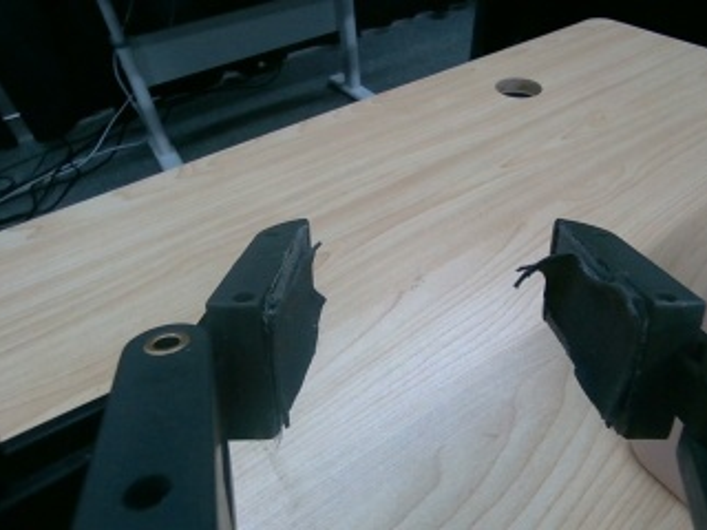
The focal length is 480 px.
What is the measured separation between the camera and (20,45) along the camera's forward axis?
1.68m

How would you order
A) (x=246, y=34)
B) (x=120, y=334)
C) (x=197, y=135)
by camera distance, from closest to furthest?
1. (x=120, y=334)
2. (x=246, y=34)
3. (x=197, y=135)

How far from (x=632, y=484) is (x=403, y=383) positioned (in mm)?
122

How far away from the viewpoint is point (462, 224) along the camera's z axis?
355mm

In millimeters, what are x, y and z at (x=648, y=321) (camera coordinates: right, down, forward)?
(46, 9, 71)

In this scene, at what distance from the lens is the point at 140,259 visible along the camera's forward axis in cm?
36.1

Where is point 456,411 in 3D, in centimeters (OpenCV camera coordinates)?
(5.5, 7.8, 25.0)

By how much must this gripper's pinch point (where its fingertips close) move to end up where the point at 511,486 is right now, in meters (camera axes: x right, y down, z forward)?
(0.055, 0.097, 0.108)

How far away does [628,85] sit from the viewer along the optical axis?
0.49 meters

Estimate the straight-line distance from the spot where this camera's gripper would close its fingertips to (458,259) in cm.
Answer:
22.4

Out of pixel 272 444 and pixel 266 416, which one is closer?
pixel 266 416

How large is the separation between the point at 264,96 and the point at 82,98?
0.66m

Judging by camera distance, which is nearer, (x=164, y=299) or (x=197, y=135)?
(x=164, y=299)

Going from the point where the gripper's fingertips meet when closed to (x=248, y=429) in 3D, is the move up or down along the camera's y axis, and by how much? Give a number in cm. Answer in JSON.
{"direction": "down", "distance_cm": 2.1}

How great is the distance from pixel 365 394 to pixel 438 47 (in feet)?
7.26

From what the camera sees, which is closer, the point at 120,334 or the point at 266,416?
the point at 266,416

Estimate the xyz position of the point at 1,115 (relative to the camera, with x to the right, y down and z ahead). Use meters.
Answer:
(-1.236, -0.526, 1.796)

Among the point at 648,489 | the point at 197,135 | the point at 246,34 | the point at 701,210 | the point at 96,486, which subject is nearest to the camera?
the point at 96,486

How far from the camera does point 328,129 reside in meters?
0.47

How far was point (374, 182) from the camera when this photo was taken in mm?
402

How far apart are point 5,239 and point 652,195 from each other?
0.51 m

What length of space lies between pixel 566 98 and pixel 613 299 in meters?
0.47

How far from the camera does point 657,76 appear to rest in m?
0.50

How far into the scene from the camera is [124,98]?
1926 millimetres

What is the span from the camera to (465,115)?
1.540ft

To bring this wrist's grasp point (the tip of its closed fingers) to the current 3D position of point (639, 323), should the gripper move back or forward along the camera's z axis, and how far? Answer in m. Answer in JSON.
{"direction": "back", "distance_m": 0.040}

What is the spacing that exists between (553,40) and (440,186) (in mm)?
346
